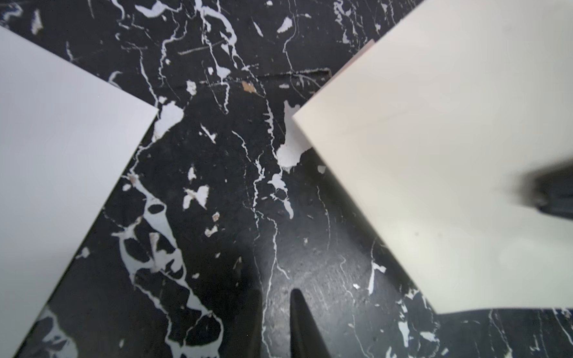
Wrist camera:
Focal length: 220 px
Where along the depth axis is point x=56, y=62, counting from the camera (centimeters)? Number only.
10.1
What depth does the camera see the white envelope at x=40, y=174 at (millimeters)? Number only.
92
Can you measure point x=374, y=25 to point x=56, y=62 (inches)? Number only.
8.1
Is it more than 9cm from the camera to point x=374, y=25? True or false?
True
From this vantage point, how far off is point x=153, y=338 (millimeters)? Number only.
98
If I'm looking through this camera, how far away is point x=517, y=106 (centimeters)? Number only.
8.5
